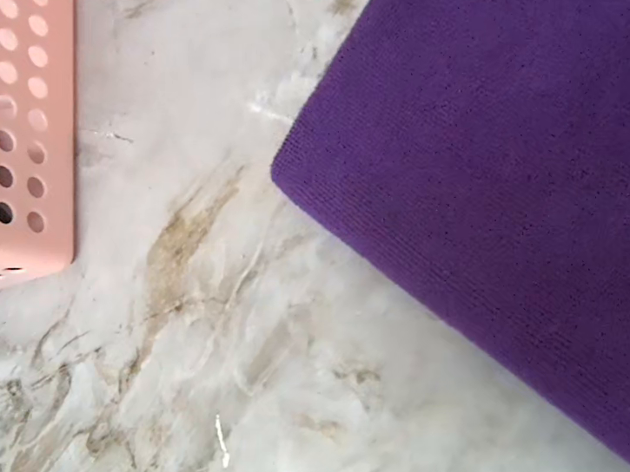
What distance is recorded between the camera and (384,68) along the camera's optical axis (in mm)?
191

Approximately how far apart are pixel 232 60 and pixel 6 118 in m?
0.097

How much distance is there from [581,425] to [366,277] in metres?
0.074

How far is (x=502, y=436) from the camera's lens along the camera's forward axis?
16.2 centimetres

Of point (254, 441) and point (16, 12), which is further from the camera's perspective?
point (16, 12)

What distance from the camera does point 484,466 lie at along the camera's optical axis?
163 mm

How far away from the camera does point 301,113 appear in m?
0.201

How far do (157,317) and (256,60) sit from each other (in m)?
0.102

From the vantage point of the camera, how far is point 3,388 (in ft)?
0.882

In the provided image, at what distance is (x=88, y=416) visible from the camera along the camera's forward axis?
23.9 cm

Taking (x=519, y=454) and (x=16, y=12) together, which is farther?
(x=16, y=12)

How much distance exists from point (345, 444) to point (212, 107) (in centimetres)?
13.4

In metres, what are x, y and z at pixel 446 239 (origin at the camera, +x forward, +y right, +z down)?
(0.174, 0.038, 0.001)

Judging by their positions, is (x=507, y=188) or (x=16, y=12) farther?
(x=16, y=12)

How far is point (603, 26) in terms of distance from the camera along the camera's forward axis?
0.536 ft

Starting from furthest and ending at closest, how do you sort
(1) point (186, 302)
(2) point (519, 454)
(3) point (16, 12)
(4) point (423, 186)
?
(3) point (16, 12) → (1) point (186, 302) → (4) point (423, 186) → (2) point (519, 454)

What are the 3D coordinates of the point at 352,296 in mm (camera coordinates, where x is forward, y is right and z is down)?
(192, 12, 19)

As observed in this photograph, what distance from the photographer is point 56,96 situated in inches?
10.52

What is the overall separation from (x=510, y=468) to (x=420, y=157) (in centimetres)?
8.7

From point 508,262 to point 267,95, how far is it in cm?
11.0

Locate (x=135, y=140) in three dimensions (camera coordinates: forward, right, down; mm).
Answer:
(256, -79, -39)

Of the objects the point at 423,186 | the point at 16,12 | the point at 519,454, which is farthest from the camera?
the point at 16,12

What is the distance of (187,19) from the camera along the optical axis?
0.835 ft
